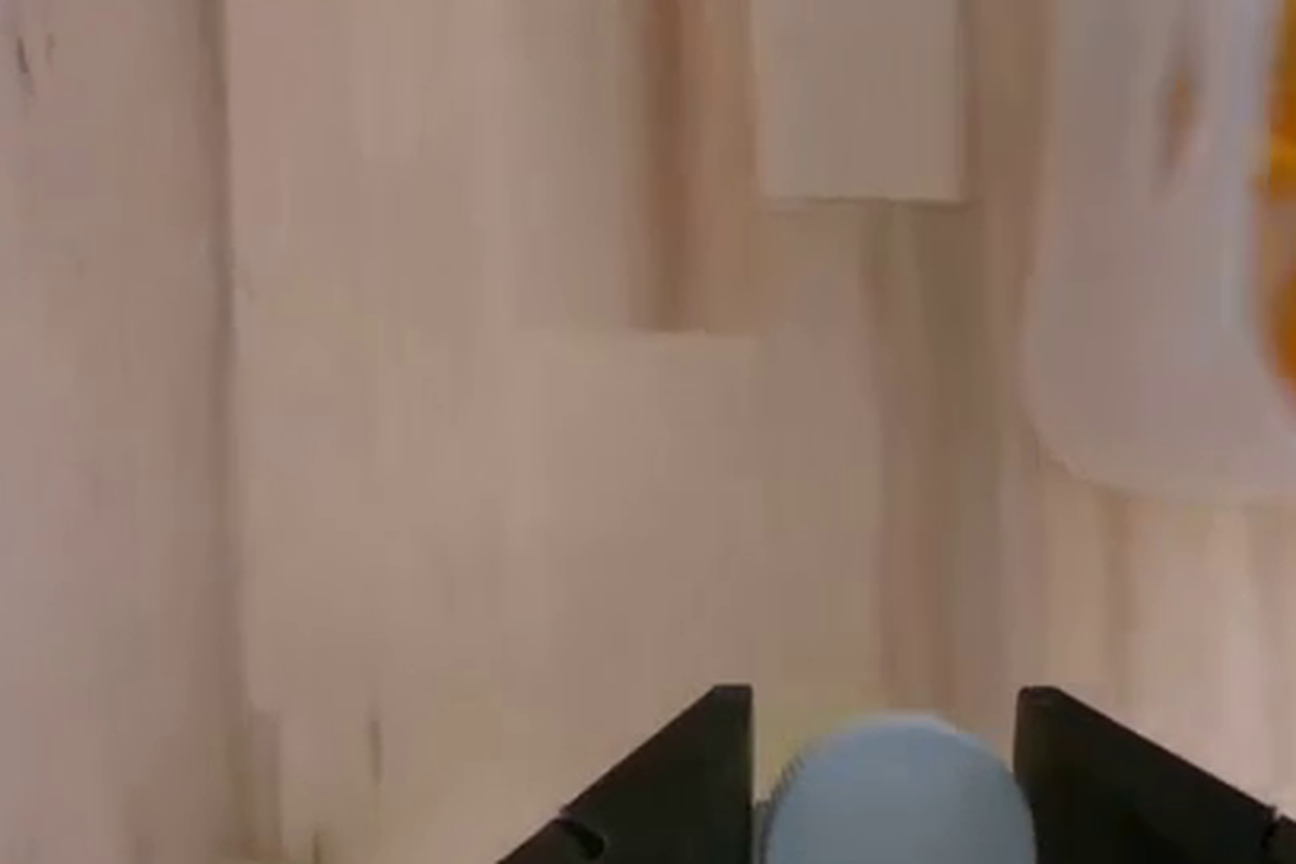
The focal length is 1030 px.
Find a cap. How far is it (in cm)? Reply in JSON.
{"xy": [894, 856], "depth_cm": 8.5}
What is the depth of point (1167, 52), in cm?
20.9
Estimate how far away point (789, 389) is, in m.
0.20
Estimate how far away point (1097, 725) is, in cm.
9.5
